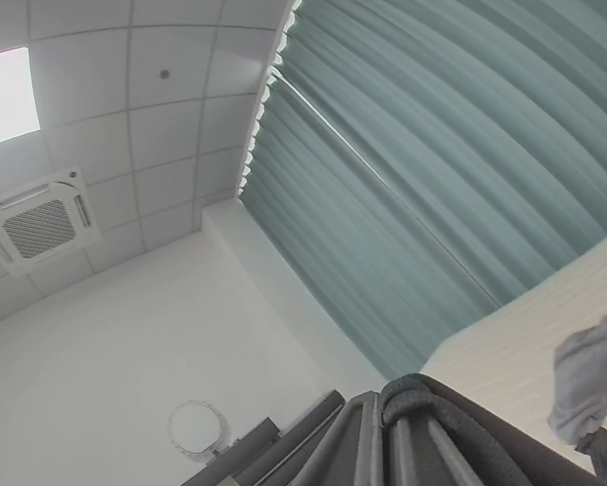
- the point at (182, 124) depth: 2.4 m.
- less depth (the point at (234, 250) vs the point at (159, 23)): The point at (159, 23).
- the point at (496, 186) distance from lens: 1.4 m.
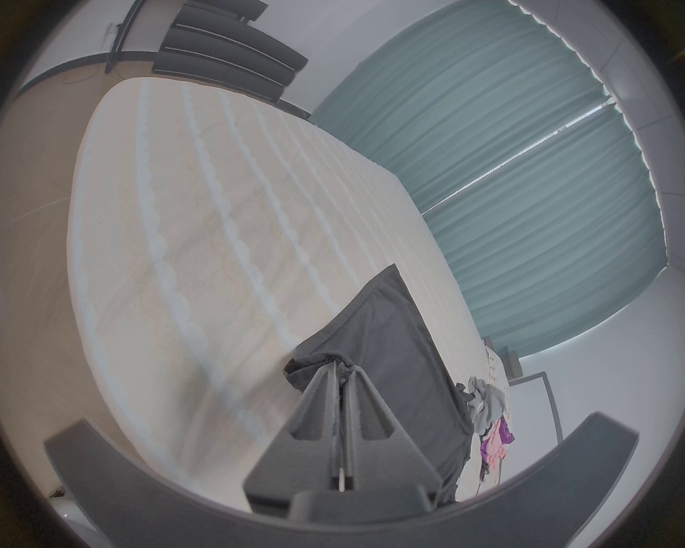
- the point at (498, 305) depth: 1.3 m.
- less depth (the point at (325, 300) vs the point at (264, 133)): The point at (325, 300).
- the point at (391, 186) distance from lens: 0.9 m.
